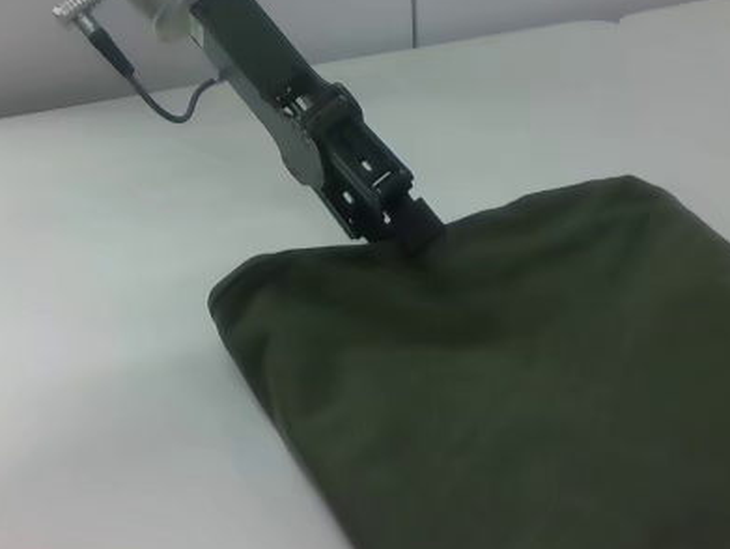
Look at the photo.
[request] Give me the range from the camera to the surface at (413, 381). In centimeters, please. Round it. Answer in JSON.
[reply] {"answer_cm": 48}
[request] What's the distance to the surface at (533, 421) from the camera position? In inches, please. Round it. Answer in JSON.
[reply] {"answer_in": 18}
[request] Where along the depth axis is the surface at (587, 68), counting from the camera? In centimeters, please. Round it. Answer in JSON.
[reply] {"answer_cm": 82}
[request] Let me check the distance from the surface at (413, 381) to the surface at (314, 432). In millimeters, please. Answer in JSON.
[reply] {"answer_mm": 52}
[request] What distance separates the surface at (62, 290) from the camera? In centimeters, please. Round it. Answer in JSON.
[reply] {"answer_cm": 58}
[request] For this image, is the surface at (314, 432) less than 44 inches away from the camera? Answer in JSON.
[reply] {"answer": true}
